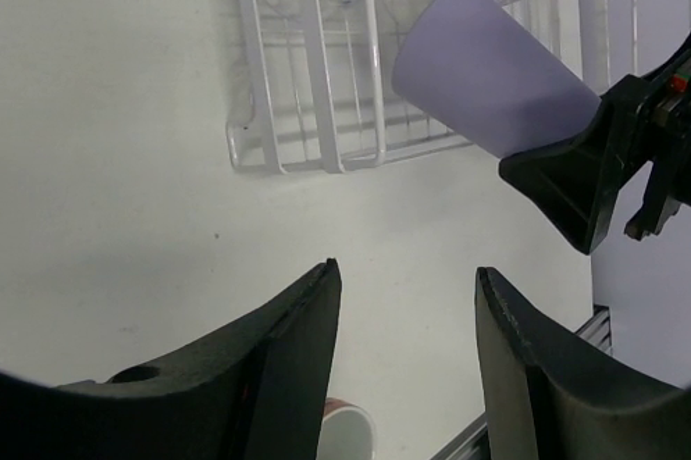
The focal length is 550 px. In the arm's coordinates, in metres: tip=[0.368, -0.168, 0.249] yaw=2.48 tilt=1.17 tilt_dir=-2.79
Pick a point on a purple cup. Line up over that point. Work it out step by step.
Purple cup: pixel (472, 68)
Where the gripper would land: (84, 243)
Gap right in the picture ≈ 0.152 m
Gap up in the picture ≈ 0.104 m
Picture right, in the arm's axes = (cos(yaw), sin(yaw)) = (cos(2.48), sin(2.48)) = (-0.789, 0.614)
Picture up, in the arm's axes = (-sin(yaw), cos(yaw)) = (-0.614, -0.789)
Move = gap right * picture right + gap up * picture up = 0.152 * (-0.789, 0.614) + 0.104 * (-0.614, -0.789) = (-0.184, 0.011) m
New position = tip + move = (0.368, -0.168) + (-0.184, 0.011) = (0.184, -0.157) m
Length of the move = sqrt((-0.184)^2 + 0.011^2) = 0.184 m
Already lined up (within 0.02 m)? 0.184 >= 0.02, so no
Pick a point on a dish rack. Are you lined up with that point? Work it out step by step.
Dish rack: pixel (292, 66)
Where the gripper would land: (84, 243)
Gap right in the picture ≈ 0.135 m
Gap up in the picture ≈ 0.128 m
Picture right, in the arm's axes = (cos(yaw), sin(yaw)) = (cos(2.48), sin(2.48)) = (-0.789, 0.614)
Picture up, in the arm's axes = (-sin(yaw), cos(yaw)) = (-0.614, -0.789)
Move = gap right * picture right + gap up * picture up = 0.135 * (-0.789, 0.614) + 0.128 * (-0.614, -0.789) = (-0.185, -0.018) m
New position = tip + move = (0.368, -0.168) + (-0.185, -0.018) = (0.183, -0.186) m
Length of the move = sqrt((-0.185)^2 + (-0.018)^2) = 0.186 m
Lined up (within 0.02 m)? 0.186 >= 0.02, so no
